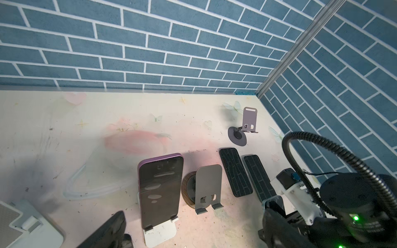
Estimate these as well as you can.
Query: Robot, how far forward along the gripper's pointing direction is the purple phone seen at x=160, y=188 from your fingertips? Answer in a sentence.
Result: The along-axis distance from the fingertips to the purple phone seen at x=160, y=188 works out to 10.2 centimeters.
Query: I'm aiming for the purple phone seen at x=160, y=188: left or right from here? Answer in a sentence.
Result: The side of the gripper that the purple phone seen at x=160, y=188 is on is the left.
